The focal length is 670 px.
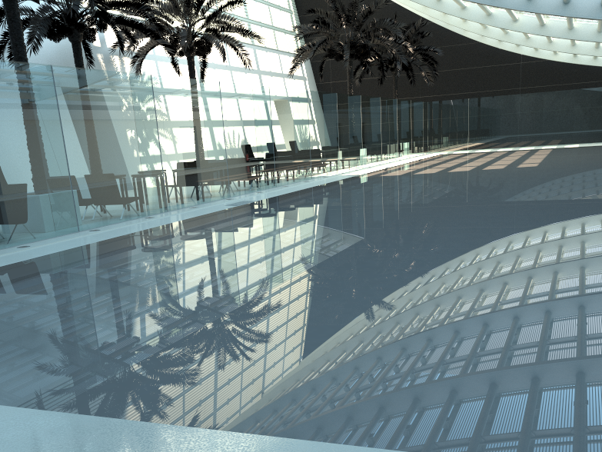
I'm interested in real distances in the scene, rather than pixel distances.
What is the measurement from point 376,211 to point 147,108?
5029 millimetres

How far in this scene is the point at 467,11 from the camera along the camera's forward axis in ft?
86.9

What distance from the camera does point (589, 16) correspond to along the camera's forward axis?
19524 millimetres

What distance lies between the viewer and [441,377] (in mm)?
3704

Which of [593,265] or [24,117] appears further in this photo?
[24,117]

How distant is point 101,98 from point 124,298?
7080 millimetres

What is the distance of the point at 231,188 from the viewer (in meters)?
17.0

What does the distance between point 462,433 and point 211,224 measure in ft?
30.8

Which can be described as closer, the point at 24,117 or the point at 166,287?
the point at 166,287

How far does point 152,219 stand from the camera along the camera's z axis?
1312cm

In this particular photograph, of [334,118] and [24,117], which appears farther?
[334,118]

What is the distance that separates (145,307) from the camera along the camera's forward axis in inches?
233

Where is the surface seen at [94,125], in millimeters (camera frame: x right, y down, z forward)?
(-3623, -1712, 12302)

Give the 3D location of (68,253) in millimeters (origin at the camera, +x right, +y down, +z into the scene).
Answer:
(-3306, 384, 9595)

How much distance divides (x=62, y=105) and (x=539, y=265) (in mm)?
8296

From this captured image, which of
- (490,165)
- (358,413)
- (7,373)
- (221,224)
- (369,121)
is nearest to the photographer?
(358,413)

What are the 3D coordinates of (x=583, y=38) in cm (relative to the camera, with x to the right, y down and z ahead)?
(975, -633, 2518)

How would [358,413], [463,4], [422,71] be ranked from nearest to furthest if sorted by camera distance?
[358,413]
[463,4]
[422,71]

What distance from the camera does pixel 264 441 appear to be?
2988 millimetres

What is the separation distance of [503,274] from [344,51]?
23.6 m

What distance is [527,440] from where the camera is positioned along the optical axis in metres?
2.85

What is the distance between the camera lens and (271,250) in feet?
28.3

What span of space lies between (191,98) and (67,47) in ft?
28.5
